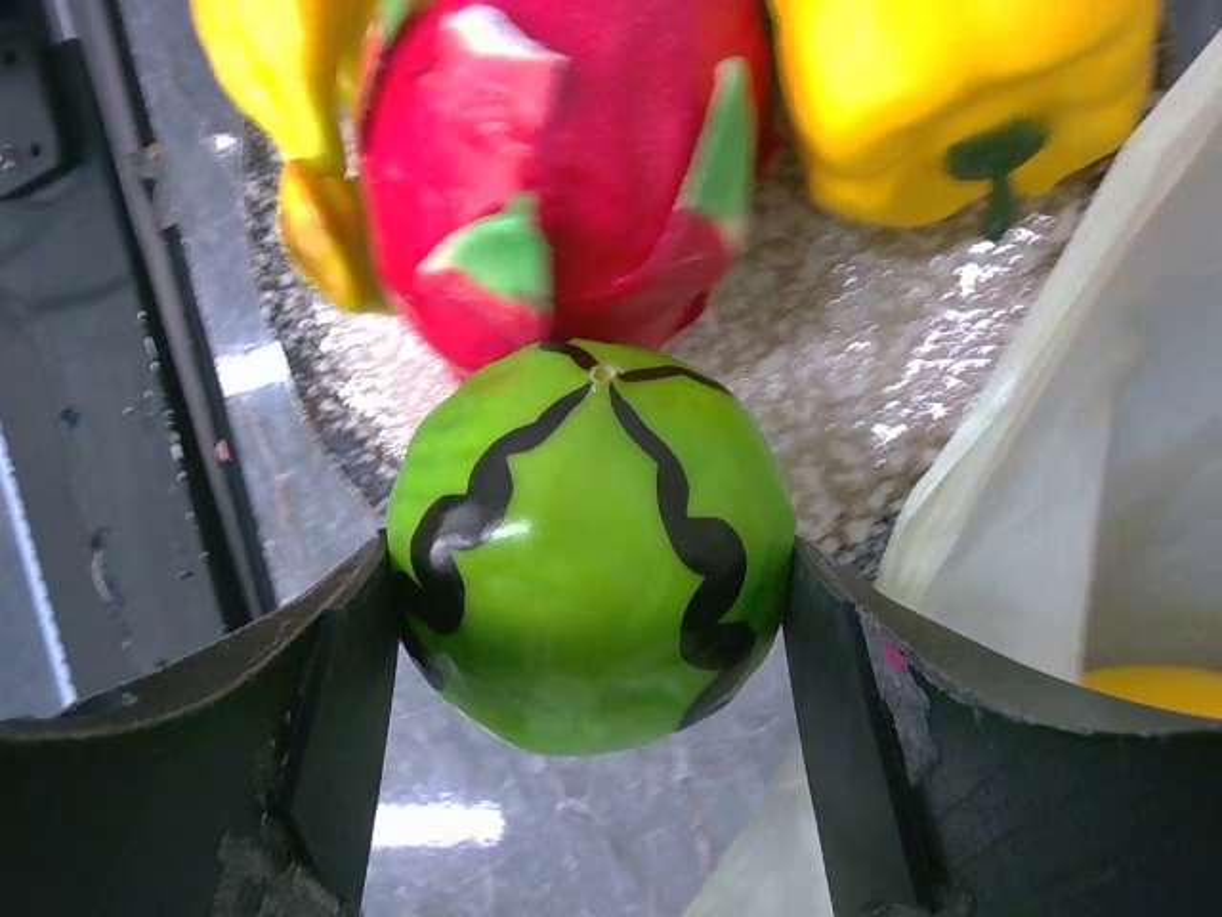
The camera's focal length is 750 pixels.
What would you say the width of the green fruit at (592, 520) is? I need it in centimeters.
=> 7.0 centimetres
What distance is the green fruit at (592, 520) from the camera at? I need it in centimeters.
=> 11.7 centimetres
